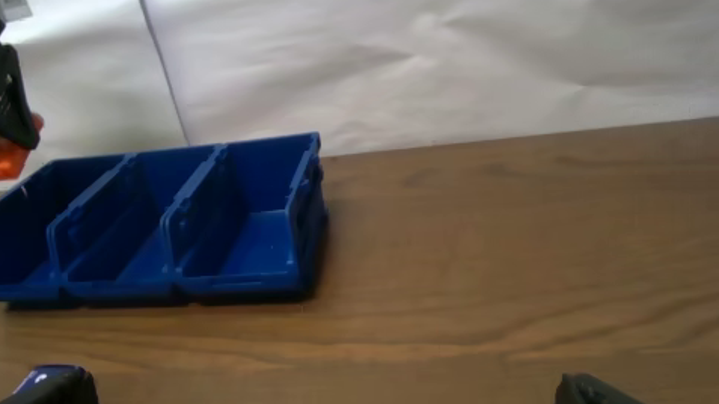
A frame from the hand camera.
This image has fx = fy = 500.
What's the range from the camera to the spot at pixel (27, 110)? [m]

Approximately 0.37 m.

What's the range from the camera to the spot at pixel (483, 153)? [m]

Approximately 0.58 m.

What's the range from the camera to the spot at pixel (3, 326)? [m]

Approximately 0.40 m.

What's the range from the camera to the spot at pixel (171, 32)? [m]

Approximately 0.55 m.

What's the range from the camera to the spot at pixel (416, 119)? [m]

Approximately 0.59 m.

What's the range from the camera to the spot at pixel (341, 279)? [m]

Approximately 0.40 m.

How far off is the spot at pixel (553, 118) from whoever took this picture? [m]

Approximately 0.58 m.

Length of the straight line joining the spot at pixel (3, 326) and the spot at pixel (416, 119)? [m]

Approximately 0.46 m.

